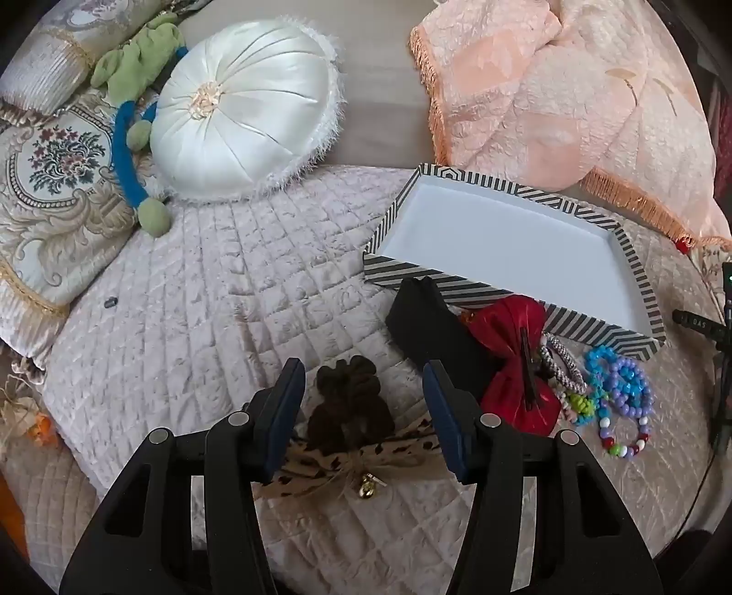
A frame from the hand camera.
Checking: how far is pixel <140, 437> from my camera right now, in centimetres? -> 16.9 cm
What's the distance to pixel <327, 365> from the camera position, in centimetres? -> 21.7 cm
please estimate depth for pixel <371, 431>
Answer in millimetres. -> 159 mm
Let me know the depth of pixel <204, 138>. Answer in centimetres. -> 34.2 cm
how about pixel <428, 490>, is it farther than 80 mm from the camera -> yes
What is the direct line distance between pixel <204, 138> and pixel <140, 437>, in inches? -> 16.4 in
